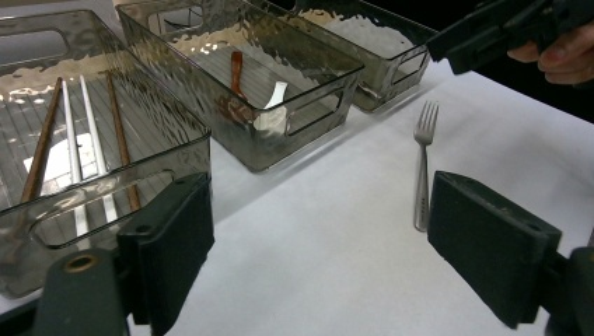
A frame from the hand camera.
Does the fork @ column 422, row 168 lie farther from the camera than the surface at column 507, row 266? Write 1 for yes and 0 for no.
1

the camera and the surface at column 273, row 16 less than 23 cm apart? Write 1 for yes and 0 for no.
0

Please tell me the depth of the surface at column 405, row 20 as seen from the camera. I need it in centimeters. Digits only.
45.7

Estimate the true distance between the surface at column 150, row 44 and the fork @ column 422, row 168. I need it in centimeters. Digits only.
32.9

